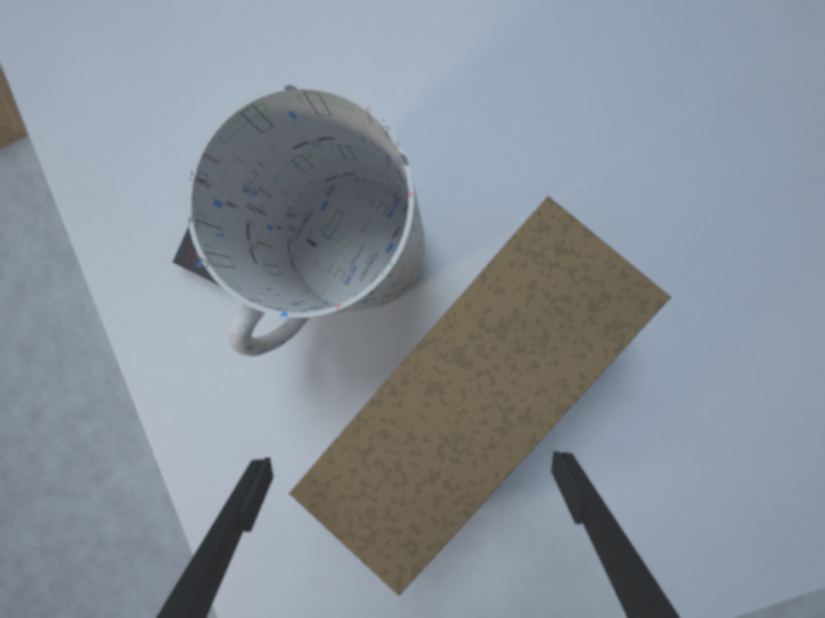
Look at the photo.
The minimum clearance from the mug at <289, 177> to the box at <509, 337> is 1 inch.
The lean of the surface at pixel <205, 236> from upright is 1 degree.
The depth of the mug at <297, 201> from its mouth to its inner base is 4 inches.
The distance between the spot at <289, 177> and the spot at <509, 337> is 6 inches.
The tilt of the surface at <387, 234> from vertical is 90 degrees.
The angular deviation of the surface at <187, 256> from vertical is 90 degrees.
